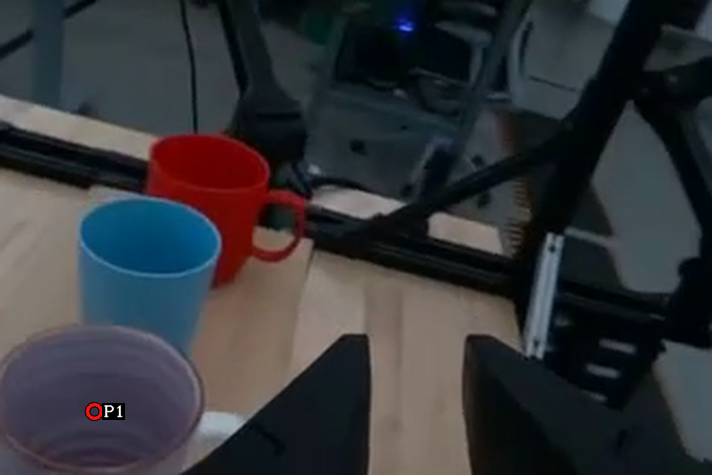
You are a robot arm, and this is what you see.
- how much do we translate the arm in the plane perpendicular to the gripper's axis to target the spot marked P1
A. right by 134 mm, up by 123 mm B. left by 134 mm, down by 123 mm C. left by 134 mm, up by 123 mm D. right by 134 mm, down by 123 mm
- B
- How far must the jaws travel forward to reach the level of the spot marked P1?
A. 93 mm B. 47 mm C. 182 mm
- C
